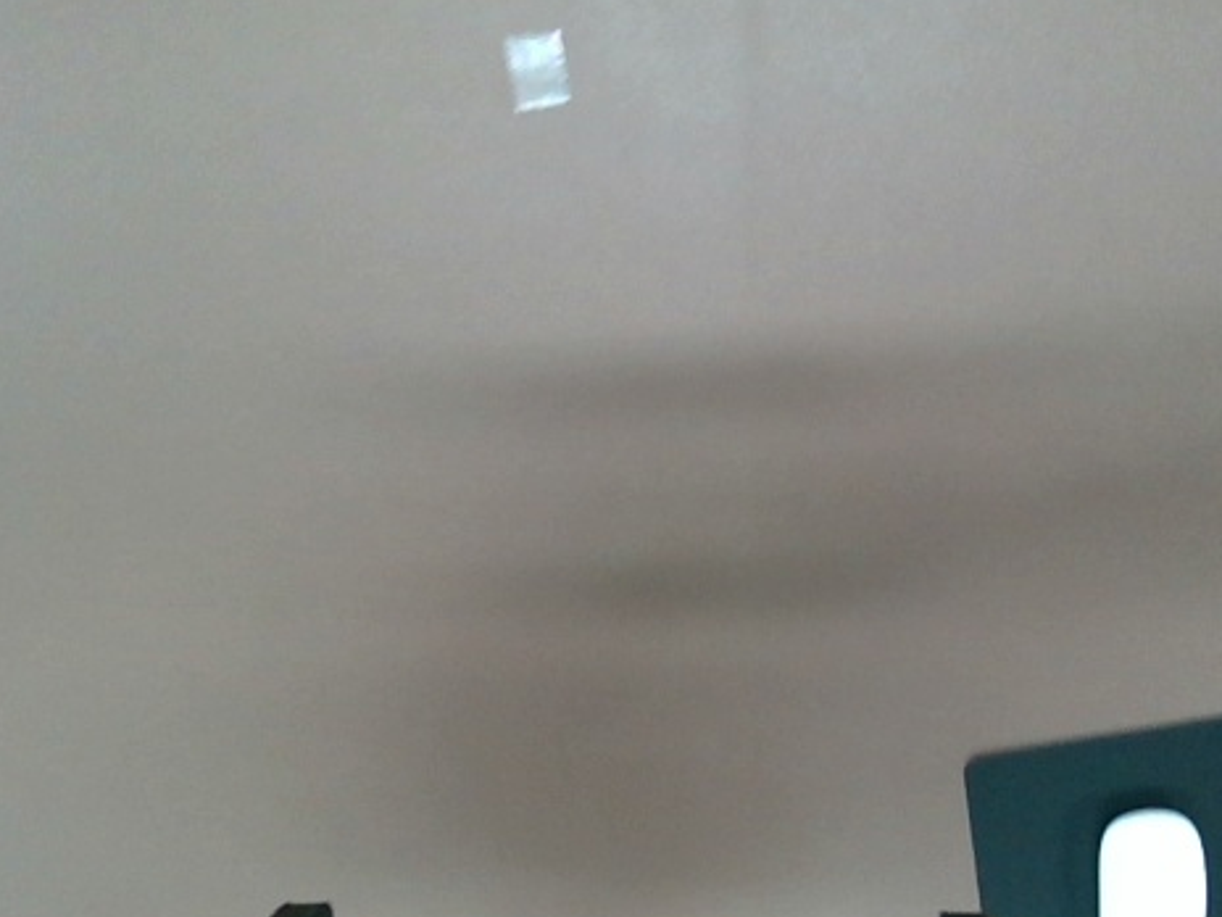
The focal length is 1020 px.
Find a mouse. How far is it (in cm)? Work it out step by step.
Position in the image: (1154, 884)
Opposite edges: (1099, 893), (1207, 893)
Apparent span = 1207 - 1099 = 108 px
Actual span ≈ 6.1 cm
Depth = focal length · actual span / apparent span = 1020 · 6.1 / 108 = 57.6 cm
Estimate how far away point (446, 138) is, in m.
0.463
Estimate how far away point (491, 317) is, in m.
0.490
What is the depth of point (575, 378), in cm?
49.9
